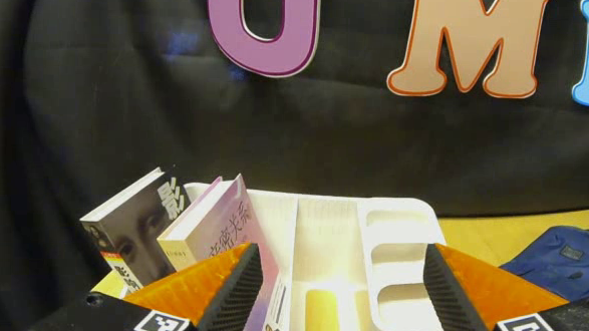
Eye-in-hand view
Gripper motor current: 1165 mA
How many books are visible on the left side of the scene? Two
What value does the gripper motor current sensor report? The gripper motor current sensor reports 1165 mA.
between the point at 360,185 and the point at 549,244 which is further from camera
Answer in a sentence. Comparing the point at 549,244 and the point at 360,185, the more distant object is the point at 360,185.
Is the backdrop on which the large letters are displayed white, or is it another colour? Black
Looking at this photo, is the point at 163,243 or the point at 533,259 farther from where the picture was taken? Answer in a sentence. Between the point at 163,243 and the point at 533,259, the one lying at greater depth is the point at 533,259.
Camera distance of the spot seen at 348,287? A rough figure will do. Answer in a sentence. The distance between the lens and the spot seen at 348,287 is 472 mm.
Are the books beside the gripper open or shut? They are shut.
